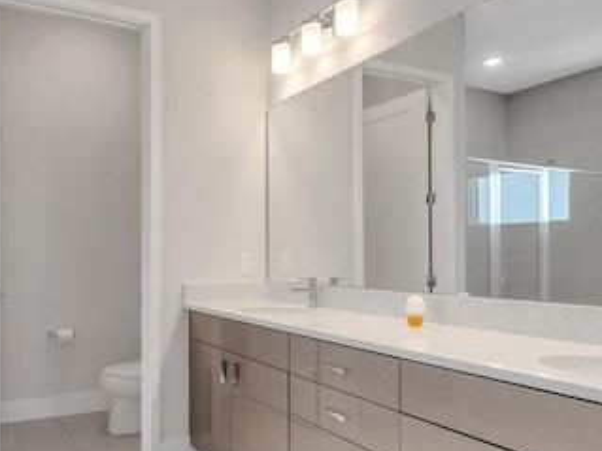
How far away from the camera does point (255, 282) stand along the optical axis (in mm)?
2958

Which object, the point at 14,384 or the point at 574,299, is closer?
the point at 574,299

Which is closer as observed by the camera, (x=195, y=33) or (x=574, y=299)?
(x=574, y=299)

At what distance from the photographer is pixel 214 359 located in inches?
97.1

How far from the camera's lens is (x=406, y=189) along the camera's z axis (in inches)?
91.5

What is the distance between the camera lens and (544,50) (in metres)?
1.90

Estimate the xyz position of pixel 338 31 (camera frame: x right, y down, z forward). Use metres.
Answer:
(0.15, -0.89, 2.49)

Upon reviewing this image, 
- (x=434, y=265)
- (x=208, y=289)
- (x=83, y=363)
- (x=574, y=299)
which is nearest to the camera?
(x=574, y=299)

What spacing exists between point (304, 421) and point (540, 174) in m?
1.13

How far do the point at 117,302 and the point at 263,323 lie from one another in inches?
74.3

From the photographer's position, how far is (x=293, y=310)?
102 inches

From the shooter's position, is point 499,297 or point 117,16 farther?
point 117,16

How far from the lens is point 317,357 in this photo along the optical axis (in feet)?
5.99

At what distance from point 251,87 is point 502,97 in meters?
1.46

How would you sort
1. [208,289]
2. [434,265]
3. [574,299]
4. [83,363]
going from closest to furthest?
[574,299]
[434,265]
[208,289]
[83,363]

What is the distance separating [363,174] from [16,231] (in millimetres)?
2267

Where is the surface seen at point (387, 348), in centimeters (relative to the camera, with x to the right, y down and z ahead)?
(23, 35, 155)

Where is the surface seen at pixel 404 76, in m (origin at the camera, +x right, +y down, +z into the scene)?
(0.40, -0.61, 2.31)

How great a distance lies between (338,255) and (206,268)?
719 millimetres

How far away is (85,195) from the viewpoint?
3.45 meters

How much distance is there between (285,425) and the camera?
197 cm

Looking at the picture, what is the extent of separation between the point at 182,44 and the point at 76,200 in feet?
4.58

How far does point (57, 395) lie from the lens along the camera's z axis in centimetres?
323
